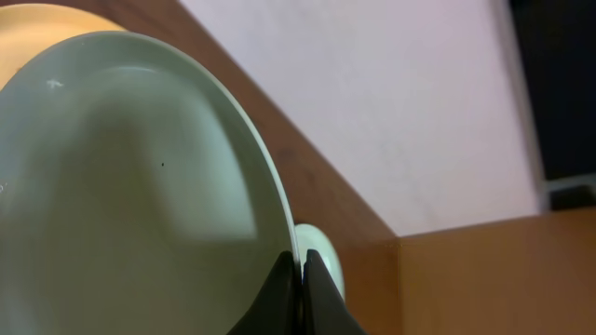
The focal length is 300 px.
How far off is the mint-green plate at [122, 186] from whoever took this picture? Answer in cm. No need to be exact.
13cm
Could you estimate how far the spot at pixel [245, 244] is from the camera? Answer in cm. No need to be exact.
11cm
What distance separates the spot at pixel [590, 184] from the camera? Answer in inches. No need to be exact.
26in
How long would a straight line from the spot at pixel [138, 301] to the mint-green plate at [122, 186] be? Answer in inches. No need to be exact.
2in
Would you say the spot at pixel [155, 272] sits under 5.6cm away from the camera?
no
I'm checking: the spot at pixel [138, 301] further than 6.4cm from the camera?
yes
